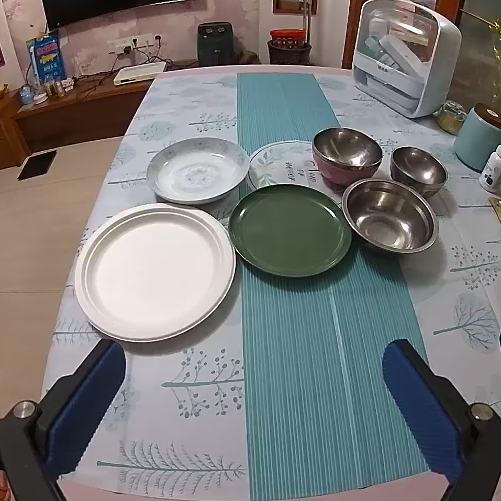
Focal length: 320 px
Query: Which is at a greater distance from the camera, the dark green plate located at [286, 230] or the dish rack box?
Result: the dish rack box
Query: Can you tell whether the dark green plate located at [286, 230] is broader than 10 inches?
Result: nope
Query: how far away is the teal striped runner from the camera in this shot
[inches]
Result: 11.9 inches
Query: So how far away from us is the pale blue patterned dish located at [196, 170] in this picture? [inches]
Result: 21.9 inches
